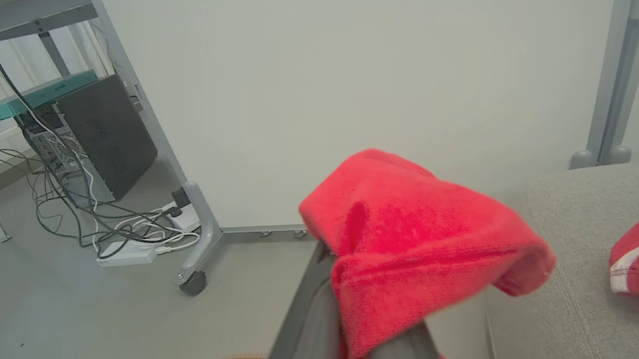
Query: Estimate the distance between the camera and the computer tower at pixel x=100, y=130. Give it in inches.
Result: 60.3 inches
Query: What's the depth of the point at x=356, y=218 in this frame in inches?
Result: 3.2 inches
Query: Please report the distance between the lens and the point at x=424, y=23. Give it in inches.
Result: 23.1 inches
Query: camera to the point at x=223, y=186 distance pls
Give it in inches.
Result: 35.8 inches
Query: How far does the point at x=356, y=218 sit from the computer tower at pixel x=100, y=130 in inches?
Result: 69.5 inches
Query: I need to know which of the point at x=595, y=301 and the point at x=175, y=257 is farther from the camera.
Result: The point at x=175, y=257
